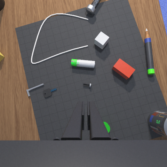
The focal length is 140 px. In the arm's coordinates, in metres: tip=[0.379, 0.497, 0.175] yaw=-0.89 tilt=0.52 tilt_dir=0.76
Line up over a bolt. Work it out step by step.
Bolt: pixel (87, 84)
Where the gripper would land: (90, 104)
Gap right in the image ~ -0.007 m
Gap up in the image ~ 0.057 m
Image right, in the arm's axes = (cos(yaw), sin(yaw)) = (cos(-0.89), sin(-0.89)) = (0.629, -0.777)
Image up, in the arm's axes = (-sin(yaw), cos(yaw)) = (0.777, 0.629)
Move = gap right * image right + gap up * image up = -0.007 * (0.629, -0.777) + 0.057 * (0.777, 0.629) = (0.040, 0.041) m
New position = tip + move = (0.379, 0.497) + (0.040, 0.041) = (0.419, 0.538) m
Distance to move = sqrt(0.040**2 + 0.041**2) = 0.057 m
Lined up to begin with (within 0.02 m)? 0.057 >= 0.02, so no
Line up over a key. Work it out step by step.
Key: pixel (48, 92)
Where the gripper would land: (90, 104)
Gap right in the image ~ -0.126 m
Gap up in the image ~ 0.037 m
Image right, in the arm's axes = (cos(yaw), sin(yaw)) = (cos(-0.89), sin(-0.89)) = (0.629, -0.777)
Image up, in the arm's axes = (-sin(yaw), cos(yaw)) = (0.777, 0.629)
Move = gap right * image right + gap up * image up = -0.126 * (0.629, -0.777) + 0.037 * (0.777, 0.629) = (-0.051, 0.121) m
New position = tip + move = (0.379, 0.497) + (-0.051, 0.121) = (0.328, 0.618) m
Distance to move = sqrt((-0.051)**2 + 0.121**2) = 0.131 m
Lined up to begin with (within 0.02 m)? 0.131 >= 0.02, so no
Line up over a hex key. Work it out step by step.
Hex key: pixel (33, 88)
Where the gripper would land: (90, 104)
Gap right in the image ~ -0.172 m
Gap up in the image ~ 0.048 m
Image right, in the arm's axes = (cos(yaw), sin(yaw)) = (cos(-0.89), sin(-0.89)) = (0.629, -0.777)
Image up, in the arm's axes = (-sin(yaw), cos(yaw)) = (0.777, 0.629)
Move = gap right * image right + gap up * image up = -0.172 * (0.629, -0.777) + 0.048 * (0.777, 0.629) = (-0.071, 0.164) m
New position = tip + move = (0.379, 0.497) + (-0.071, 0.164) = (0.308, 0.661) m
Distance to move = sqrt((-0.071)**2 + 0.164**2) = 0.179 m
Lined up to begin with (within 0.02 m)? 0.179 >= 0.02, so no
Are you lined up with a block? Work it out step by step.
Block: pixel (123, 69)
Where the gripper would land: (90, 104)
Gap right in the image ~ 0.096 m
Gap up in the image ~ 0.097 m
Image right, in the arm's axes = (cos(yaw), sin(yaw)) = (cos(-0.89), sin(-0.89)) = (0.629, -0.777)
Image up, in the arm's axes = (-sin(yaw), cos(yaw)) = (0.777, 0.629)
Move = gap right * image right + gap up * image up = 0.096 * (0.629, -0.777) + 0.097 * (0.777, 0.629) = (0.136, -0.014) m
New position = tip + move = (0.379, 0.497) + (0.136, -0.014) = (0.515, 0.483) m
Distance to move = sqrt(0.136**2 + (-0.014)**2) = 0.137 m
Lined up (within 0.02 m)? 0.137 >= 0.02, so no
